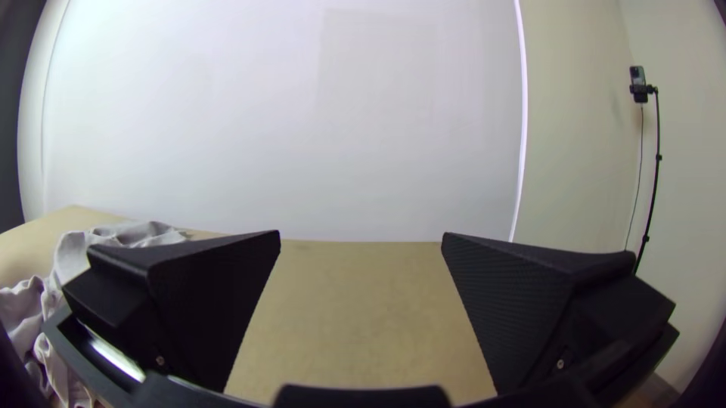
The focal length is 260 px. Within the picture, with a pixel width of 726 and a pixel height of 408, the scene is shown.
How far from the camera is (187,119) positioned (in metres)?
0.52

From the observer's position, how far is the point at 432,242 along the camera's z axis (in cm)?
57.3

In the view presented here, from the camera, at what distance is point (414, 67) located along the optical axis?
575 mm

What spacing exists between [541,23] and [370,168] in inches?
27.37

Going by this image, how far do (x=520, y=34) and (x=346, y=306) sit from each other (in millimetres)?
807

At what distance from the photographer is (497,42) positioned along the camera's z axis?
59.1 cm

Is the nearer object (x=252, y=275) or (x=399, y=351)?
(x=252, y=275)

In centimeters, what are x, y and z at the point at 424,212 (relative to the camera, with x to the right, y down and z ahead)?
(15.3, 9.8, 61.6)

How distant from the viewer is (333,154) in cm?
57.5

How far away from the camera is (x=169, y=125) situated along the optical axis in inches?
20.23

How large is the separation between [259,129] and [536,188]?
0.76 m

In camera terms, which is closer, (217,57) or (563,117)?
(217,57)

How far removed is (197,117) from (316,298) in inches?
19.30

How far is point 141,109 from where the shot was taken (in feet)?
1.62

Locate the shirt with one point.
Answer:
(72,260)

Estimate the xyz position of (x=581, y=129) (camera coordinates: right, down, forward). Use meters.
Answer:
(0.740, -0.144, 0.631)

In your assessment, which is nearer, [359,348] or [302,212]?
[359,348]

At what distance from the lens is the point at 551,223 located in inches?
25.91
